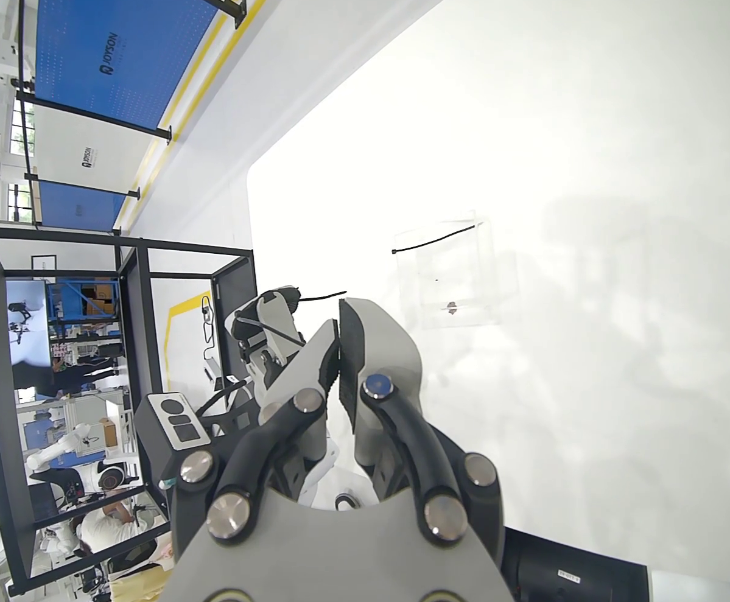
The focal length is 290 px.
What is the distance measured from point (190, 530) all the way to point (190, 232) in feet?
9.504

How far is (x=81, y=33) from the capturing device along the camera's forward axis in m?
1.544

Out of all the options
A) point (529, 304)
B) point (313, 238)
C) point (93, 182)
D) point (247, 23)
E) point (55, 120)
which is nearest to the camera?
point (529, 304)

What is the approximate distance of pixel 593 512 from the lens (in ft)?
0.850

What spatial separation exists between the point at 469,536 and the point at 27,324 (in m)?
4.362

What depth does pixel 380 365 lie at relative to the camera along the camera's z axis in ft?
0.304

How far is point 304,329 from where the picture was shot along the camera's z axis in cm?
51.3

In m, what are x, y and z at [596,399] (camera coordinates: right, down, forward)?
(0.205, 0.088, 0.259)

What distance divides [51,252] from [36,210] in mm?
528

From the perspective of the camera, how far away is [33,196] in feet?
9.272

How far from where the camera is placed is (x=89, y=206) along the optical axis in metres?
3.275

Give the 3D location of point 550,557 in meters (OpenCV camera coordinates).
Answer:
(0.378, 0.521, 0.574)

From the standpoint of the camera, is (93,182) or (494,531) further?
(93,182)

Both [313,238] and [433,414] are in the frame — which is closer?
[433,414]

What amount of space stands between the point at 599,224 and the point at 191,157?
304.0 centimetres

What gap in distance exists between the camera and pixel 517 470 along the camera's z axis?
0.303 meters

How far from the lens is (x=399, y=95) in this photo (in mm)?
378

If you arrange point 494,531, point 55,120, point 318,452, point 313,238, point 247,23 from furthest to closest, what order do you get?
1. point 55,120
2. point 247,23
3. point 313,238
4. point 318,452
5. point 494,531

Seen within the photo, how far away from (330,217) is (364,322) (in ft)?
1.282

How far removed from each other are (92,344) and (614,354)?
4.374 metres

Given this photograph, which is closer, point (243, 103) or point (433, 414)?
point (433, 414)

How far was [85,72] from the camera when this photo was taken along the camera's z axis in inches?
70.48

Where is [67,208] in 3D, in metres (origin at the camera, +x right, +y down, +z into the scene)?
(-3.668, -1.136, 3.183)
